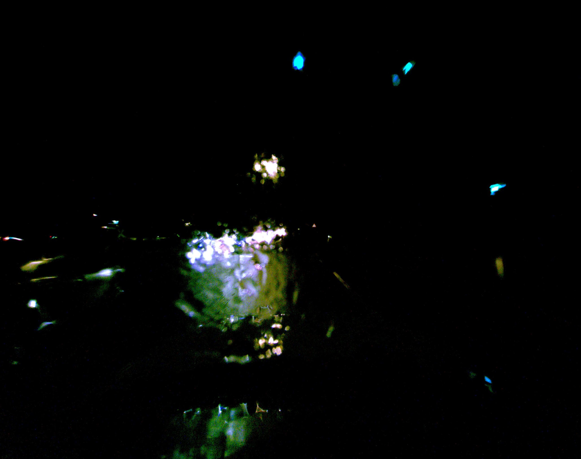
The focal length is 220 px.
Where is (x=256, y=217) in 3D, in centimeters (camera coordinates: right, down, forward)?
(-448, -126, 2531)

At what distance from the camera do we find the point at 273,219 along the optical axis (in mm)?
25578

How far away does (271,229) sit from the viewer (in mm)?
25555

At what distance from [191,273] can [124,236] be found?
12055 mm

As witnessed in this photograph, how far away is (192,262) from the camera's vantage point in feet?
39.5

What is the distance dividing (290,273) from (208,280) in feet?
9.44

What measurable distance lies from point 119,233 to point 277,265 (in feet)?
46.4

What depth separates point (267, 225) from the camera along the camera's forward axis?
83.6ft

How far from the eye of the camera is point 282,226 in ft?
84.6

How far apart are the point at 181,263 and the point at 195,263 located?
78 cm

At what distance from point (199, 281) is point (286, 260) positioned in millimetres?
5484

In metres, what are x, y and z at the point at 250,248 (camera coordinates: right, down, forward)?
(-3.94, 1.81, 19.50)

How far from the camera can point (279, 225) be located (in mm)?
25501

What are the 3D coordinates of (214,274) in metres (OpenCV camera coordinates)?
(-3.03, 1.72, 8.18)

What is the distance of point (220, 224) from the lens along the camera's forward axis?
1736 centimetres

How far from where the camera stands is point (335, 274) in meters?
7.90

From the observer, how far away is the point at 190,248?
23019mm
